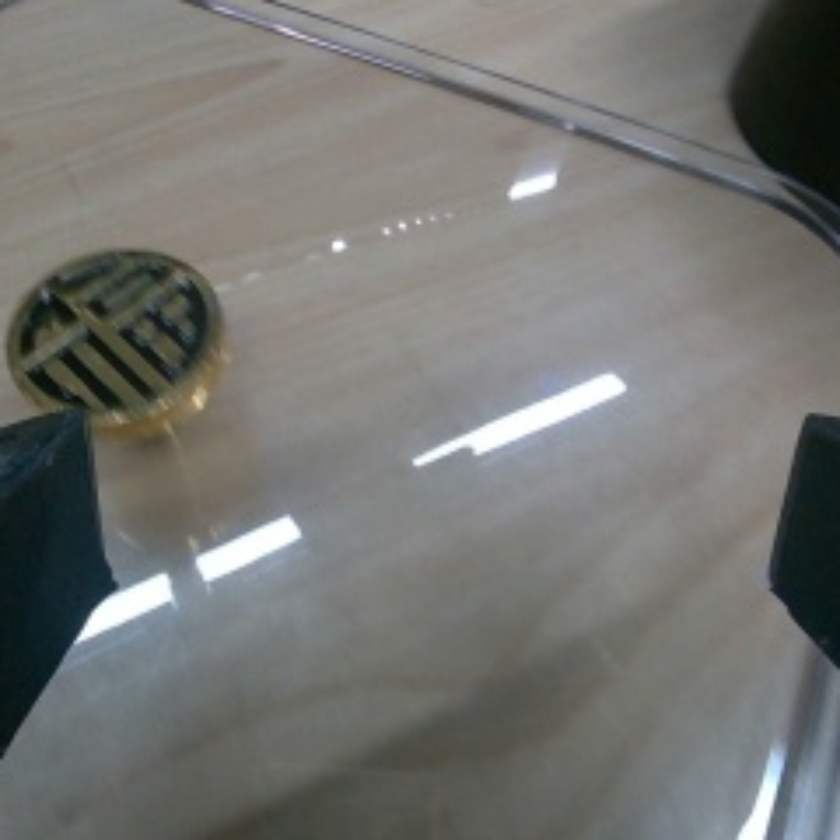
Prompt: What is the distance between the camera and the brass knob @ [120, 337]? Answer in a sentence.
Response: The depth of the brass knob @ [120, 337] is 11.6 cm.

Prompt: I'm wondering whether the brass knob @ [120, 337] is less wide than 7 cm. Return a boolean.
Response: true

